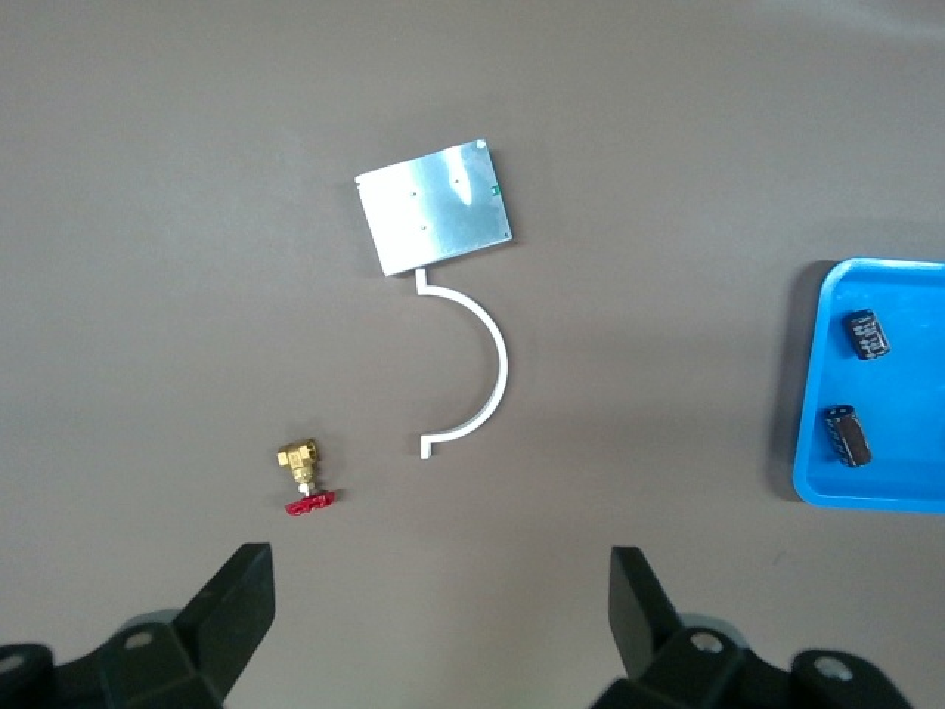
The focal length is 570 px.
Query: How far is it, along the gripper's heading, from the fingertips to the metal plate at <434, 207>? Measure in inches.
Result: 16
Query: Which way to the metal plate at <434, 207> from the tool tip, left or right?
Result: left
